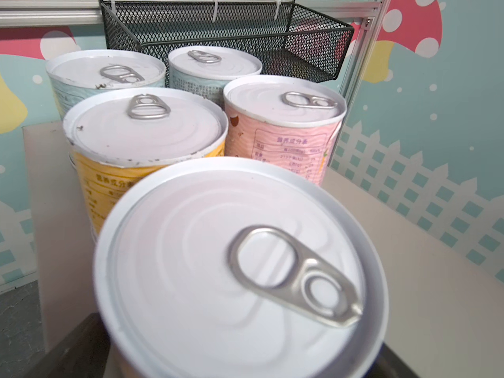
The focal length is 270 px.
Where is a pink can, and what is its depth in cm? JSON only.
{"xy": [284, 113], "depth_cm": 15.1}
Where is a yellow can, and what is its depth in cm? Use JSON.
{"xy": [134, 131], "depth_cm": 12.0}
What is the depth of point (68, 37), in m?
0.39
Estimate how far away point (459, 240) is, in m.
0.66
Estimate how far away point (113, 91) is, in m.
0.15
